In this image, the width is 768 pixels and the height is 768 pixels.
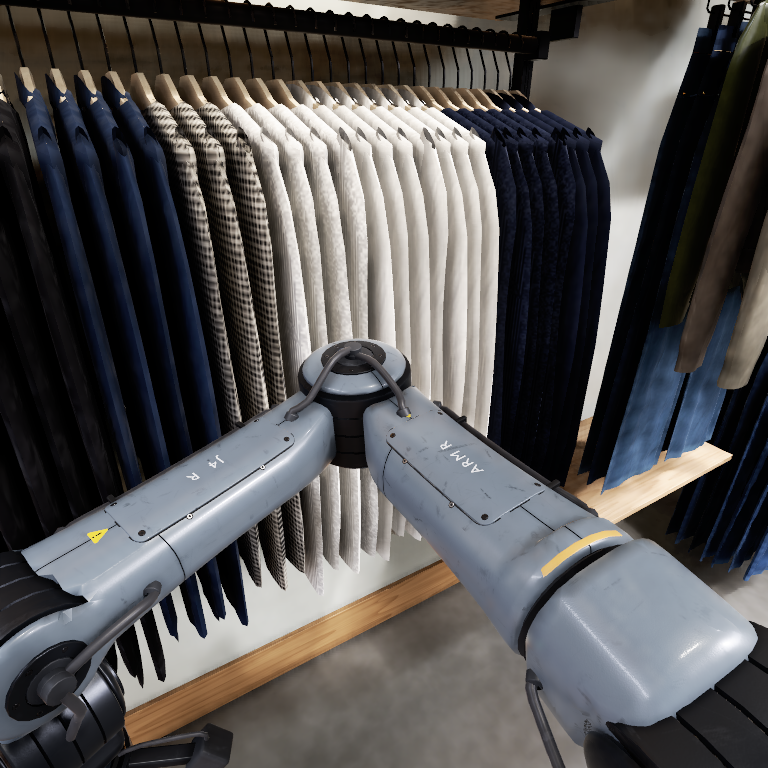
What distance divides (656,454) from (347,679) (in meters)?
1.115

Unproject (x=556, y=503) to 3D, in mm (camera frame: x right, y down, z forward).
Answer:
(105, 72, 313)

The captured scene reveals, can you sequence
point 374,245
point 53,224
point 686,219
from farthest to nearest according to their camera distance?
point 686,219 → point 53,224 → point 374,245

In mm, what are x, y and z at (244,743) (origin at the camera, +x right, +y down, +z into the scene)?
(-378, 974, 1398)

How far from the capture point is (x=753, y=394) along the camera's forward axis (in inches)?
64.92

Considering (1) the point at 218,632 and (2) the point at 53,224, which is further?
(1) the point at 218,632

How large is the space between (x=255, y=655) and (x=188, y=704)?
206mm

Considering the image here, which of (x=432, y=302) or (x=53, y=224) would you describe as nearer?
(x=432, y=302)

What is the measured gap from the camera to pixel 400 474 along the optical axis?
35.9 centimetres

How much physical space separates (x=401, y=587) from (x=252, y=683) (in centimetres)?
52.9

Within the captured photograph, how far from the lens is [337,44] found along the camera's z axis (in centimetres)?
96.8

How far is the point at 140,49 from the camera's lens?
2.684 ft

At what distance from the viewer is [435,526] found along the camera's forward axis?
33.0 cm

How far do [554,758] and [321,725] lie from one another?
4.757 ft

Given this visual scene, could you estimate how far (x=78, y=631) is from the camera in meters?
0.276

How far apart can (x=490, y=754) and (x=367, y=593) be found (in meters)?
0.542

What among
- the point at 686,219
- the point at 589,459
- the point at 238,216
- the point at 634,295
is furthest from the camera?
the point at 589,459

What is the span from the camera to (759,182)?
902 mm

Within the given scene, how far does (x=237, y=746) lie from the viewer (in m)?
1.391

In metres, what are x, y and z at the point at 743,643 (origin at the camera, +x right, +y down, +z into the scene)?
(0.153, 0.110, 0.219)

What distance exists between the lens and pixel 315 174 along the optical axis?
0.562 meters

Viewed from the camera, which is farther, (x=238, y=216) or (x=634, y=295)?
(x=634, y=295)

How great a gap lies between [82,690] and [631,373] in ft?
4.035
